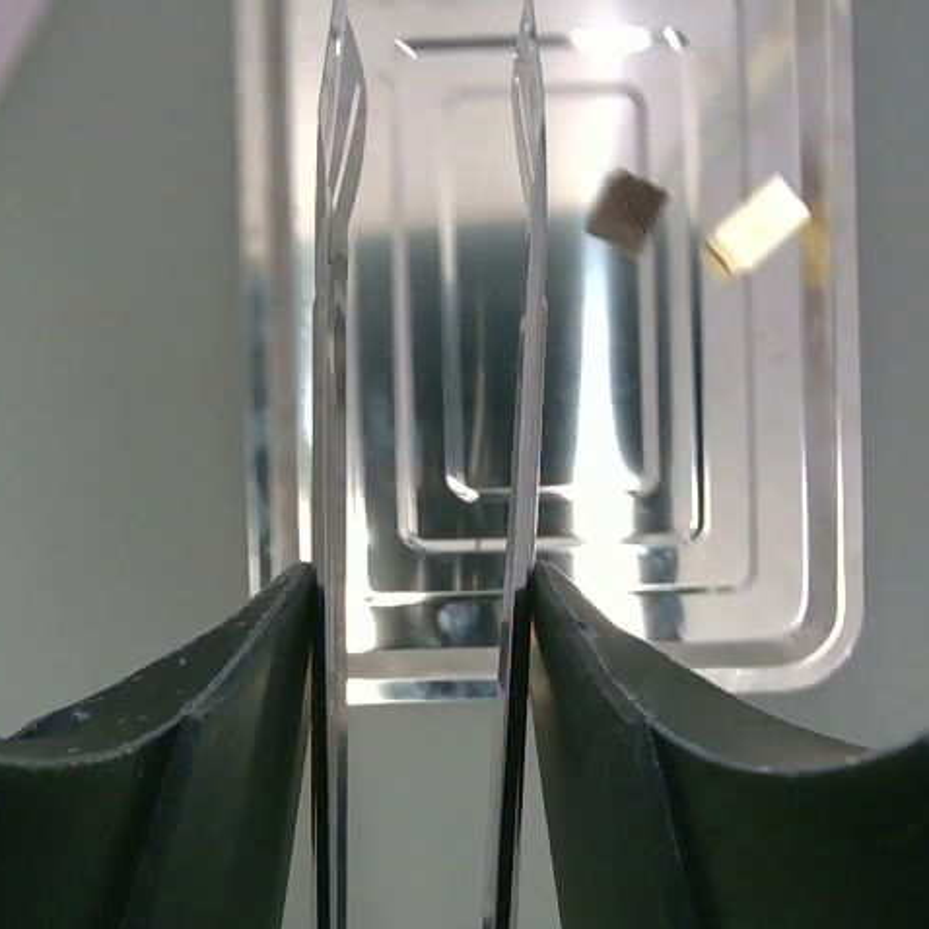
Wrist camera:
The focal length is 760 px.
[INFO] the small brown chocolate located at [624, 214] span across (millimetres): 26
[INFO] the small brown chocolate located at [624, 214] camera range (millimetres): 330
